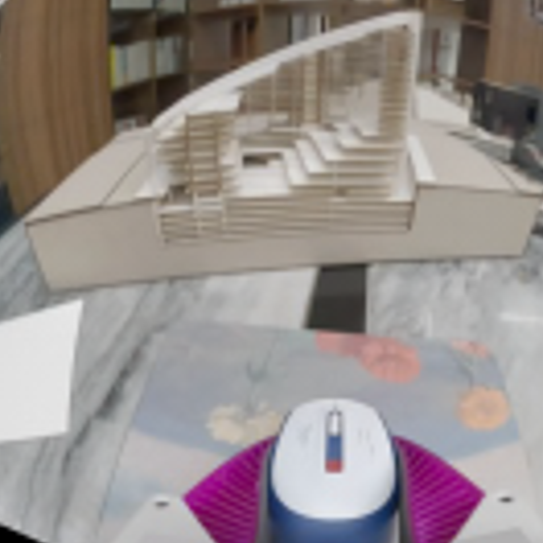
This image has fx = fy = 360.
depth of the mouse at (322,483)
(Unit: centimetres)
11.3
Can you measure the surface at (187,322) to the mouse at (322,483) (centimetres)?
20.0
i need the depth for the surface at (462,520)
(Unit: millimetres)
74
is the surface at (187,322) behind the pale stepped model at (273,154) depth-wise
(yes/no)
No
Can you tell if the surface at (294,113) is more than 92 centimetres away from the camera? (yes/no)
No
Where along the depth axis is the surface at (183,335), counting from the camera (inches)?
10.9
